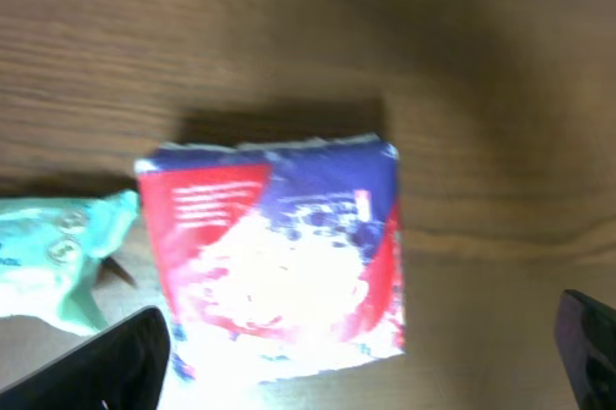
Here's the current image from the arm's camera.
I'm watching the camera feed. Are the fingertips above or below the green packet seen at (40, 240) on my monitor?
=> The fingertips appear below the green packet seen at (40, 240) in the image.
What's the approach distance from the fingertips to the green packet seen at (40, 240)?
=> Looks like 8.8 centimeters.
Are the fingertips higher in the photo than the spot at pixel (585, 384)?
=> Yes.
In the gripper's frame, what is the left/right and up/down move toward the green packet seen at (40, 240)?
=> It's 14.9 centimeters left and 3.0 centimeters down.
